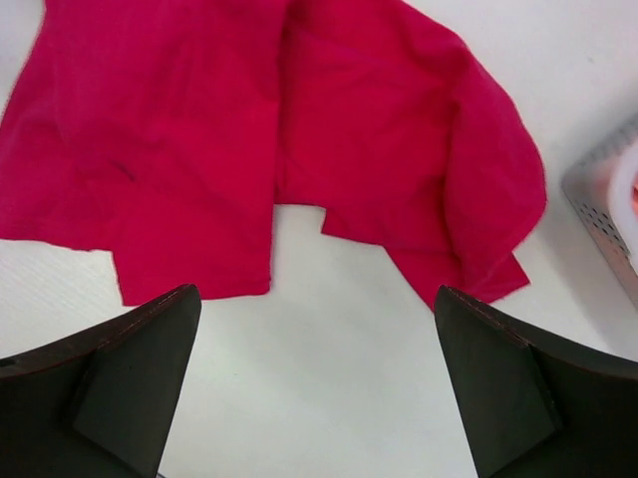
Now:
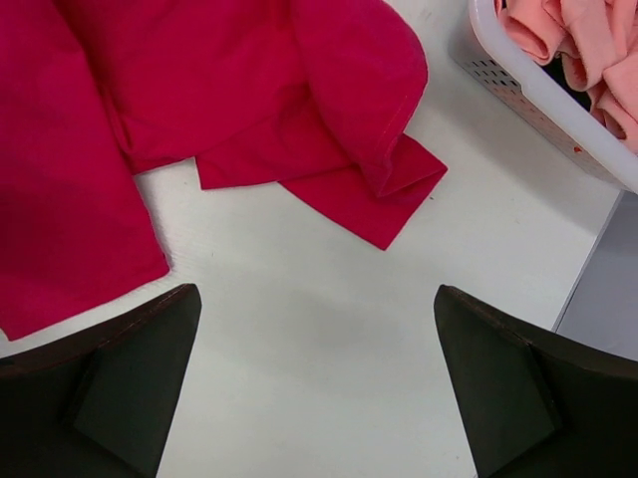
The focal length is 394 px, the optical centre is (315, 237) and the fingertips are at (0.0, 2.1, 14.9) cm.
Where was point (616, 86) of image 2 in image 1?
out of view
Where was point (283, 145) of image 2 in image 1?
[401, 220]
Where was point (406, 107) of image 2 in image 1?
[522, 231]
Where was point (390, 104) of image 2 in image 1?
[510, 225]
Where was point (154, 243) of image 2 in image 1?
[266, 264]
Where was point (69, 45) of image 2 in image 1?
[271, 94]
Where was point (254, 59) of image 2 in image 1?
[406, 146]
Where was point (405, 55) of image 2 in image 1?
[535, 189]
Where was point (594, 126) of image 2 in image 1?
out of view
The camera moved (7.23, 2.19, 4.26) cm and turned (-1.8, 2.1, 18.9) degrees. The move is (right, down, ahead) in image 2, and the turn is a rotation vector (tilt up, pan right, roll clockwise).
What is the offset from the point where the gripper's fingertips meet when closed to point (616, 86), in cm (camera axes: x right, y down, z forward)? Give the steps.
In image 1: out of view, so can't triangulate
Estimated depth ≈ 23.8 cm
Right of the camera ≈ 18.5 cm
Down from the camera ≈ -9.3 cm
From the fingertips = (right, down, depth) - fingertips = (18.5, -9.3, 23.8) - (0.0, 2.1, 14.9) = (18.5, -11.4, 8.9) cm
Would closing now pinch that exact spot? no
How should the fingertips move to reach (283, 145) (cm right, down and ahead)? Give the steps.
In image 1: (401, 220)
Lens distortion: small
Corrected for the turn = (401, 220) rotated by (1.8, -2.1, -18.9) degrees = (374, 183)
Shift in x = 374 - 283 = 91 px
Pixels from centre = 374 - 315 = 59 px
Depth = (focal length · move right - pixels from centre · move ahead) / shift = (394 · 7.23 - 59 · 4.26) / 91 = (2848.62 - 251.34) / 91 = 2597.28 / 91 = 28.5 cm
Right of the camera = (x - centre x) · depth / focal length = (283 - 315) · 28.5 / 394 = -2.3 cm
Down from the camera = (y - centre y) · depth / focal length = (145 - 237) · 28.5 / 394 = -6.7 cm
From the fingertips = (right, down, depth) - fingertips = (-2.3, -6.7, 28.5) - (0.0, 2.1, 14.9) = (-2.3, -8.8, 13.6) cm
Would closing now pinch that exact spot? no
